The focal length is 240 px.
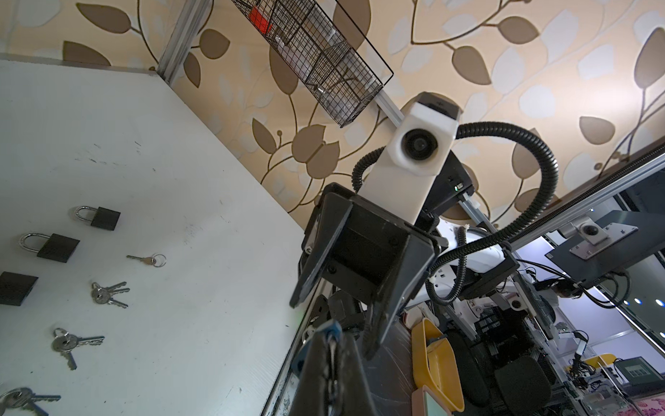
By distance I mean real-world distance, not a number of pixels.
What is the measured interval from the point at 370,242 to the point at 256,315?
387mm

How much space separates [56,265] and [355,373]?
0.448 metres

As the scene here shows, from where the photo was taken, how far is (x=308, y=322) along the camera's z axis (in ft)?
1.820

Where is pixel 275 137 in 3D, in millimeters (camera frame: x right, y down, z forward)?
(-176, -204, 751)

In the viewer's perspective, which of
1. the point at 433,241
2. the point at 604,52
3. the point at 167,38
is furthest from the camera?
the point at 167,38

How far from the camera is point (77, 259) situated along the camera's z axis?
0.339 meters

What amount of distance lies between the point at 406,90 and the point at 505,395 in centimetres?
275.9

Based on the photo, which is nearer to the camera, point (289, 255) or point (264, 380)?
point (264, 380)

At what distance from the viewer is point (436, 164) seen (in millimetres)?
155

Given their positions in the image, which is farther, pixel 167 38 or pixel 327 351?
pixel 167 38

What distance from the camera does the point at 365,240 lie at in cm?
18.7

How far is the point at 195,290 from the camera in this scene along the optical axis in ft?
1.396

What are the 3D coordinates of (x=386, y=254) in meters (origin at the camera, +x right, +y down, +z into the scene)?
(0.042, 0.033, 0.186)

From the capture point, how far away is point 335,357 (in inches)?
3.20

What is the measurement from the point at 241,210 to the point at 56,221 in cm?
31.2

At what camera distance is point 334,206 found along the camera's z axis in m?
0.165

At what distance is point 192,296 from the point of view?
41.7cm

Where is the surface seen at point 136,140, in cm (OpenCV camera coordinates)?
(-41.5, -13.3, 51.7)

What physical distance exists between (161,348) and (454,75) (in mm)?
763

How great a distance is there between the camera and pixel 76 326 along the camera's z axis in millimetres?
302

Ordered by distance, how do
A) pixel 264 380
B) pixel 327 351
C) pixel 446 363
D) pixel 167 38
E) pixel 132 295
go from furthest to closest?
pixel 446 363
pixel 167 38
pixel 264 380
pixel 132 295
pixel 327 351

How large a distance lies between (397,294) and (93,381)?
1.255ft
